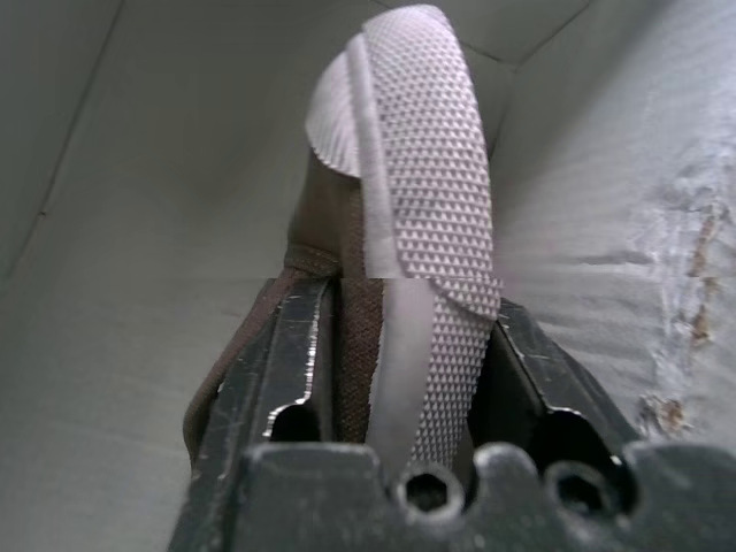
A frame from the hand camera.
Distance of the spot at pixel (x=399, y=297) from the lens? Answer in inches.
2.7 in

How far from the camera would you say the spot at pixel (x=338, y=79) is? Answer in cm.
8.2 cm

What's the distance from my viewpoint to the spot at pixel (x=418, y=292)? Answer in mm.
68 mm

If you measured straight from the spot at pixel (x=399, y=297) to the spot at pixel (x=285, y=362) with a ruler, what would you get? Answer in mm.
19 mm

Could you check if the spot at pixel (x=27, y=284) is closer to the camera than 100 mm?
No

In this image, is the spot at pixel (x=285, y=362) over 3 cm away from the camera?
Yes

